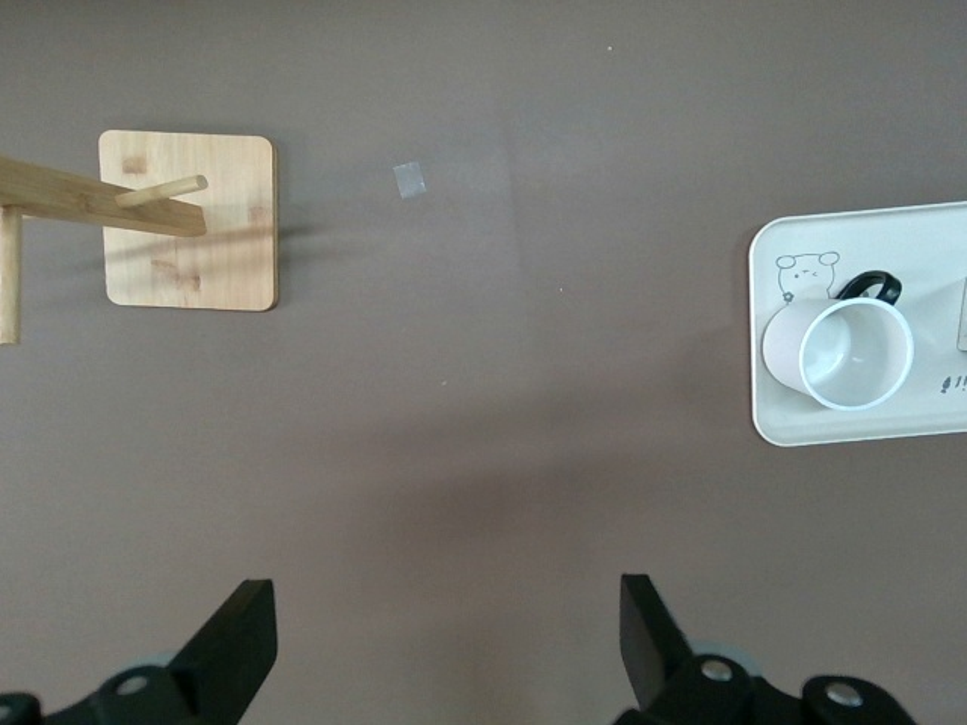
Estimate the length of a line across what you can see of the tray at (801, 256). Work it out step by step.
Physical span ~ 22.0 cm
Opposite edges: (857, 212), (862, 439)
Span in pixels = sqrt((862 - 857)**2 + (439 - 212)**2) = 227 px
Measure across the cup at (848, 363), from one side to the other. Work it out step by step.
Physical span ~ 10.0 cm
Opposite edges: (822, 299), (867, 408)
Span in pixels = sqrt((867 - 822)**2 + (408 - 299)**2) = 118 px
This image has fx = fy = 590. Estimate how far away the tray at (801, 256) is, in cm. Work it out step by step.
Distance from the camera = focal length * physical span / span in pixels = 590 * 22.0 / 227 = 57.2 cm
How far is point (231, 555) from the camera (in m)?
0.60
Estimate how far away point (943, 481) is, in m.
0.58
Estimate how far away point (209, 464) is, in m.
0.59
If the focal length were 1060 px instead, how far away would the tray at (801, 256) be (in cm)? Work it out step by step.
Distance from the camera = focal length * physical span / span in pixels = 1060 * 22.0 / 227 = 102.7 cm
